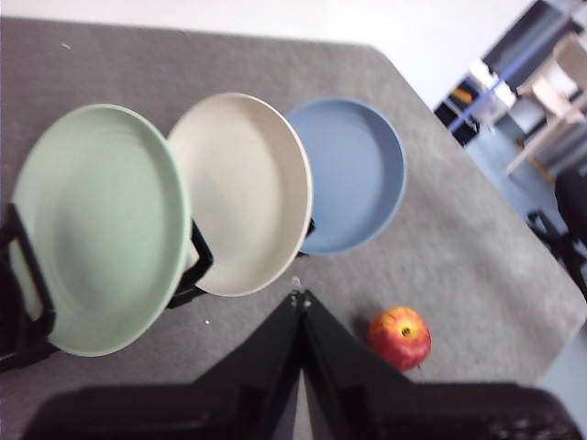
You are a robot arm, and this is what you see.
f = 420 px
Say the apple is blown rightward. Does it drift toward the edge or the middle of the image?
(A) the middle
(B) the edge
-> (B) the edge
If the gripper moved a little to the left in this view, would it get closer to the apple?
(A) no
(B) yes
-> (A) no
